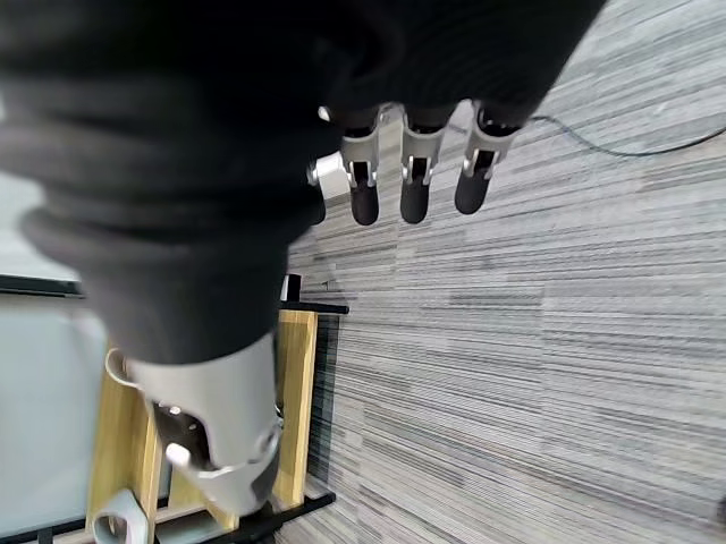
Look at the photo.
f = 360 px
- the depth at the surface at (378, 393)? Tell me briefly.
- Roughly 34.3 in from the viewpoint.
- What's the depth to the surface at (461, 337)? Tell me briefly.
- About 28.3 in.
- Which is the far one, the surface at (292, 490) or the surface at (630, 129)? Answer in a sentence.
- The farther one is the surface at (292, 490).
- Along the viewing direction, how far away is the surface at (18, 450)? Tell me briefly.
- Approximately 29.0 in.
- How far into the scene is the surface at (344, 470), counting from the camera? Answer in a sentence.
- It's roughly 36.6 in from the lens.
